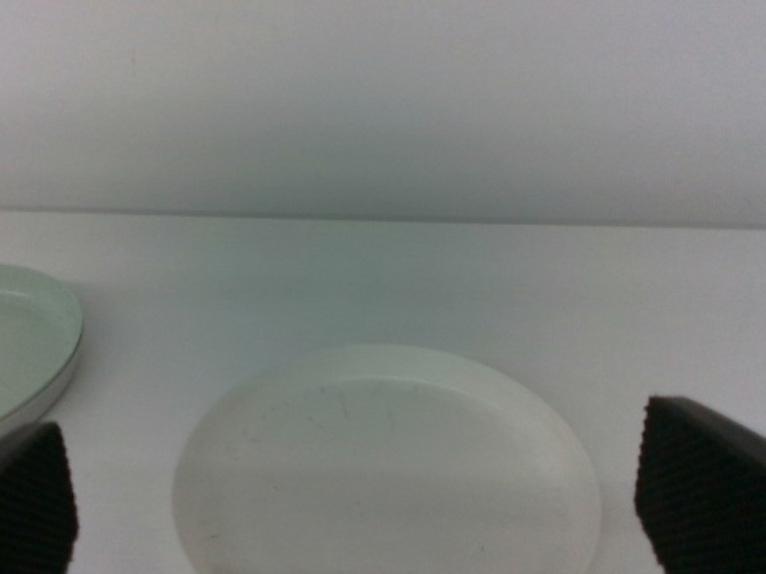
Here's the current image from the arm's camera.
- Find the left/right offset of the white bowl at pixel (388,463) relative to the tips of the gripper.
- right: 0.021 m
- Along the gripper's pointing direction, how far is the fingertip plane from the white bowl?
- approximately 0.198 m
